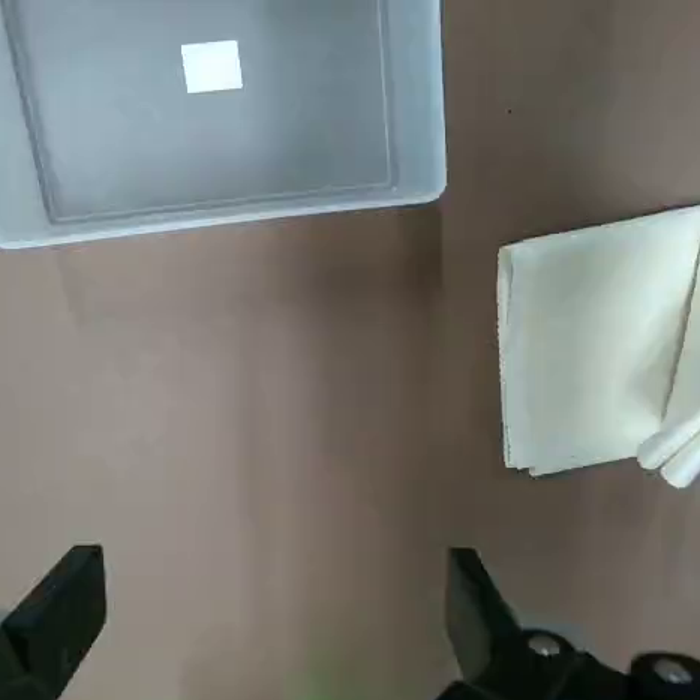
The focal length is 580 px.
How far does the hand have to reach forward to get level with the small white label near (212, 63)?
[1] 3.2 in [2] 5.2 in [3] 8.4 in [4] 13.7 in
4
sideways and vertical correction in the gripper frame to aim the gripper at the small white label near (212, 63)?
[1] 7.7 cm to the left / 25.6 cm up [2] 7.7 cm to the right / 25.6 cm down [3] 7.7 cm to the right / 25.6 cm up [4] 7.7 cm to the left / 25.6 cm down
1
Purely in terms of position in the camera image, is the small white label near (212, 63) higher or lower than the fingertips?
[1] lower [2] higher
2
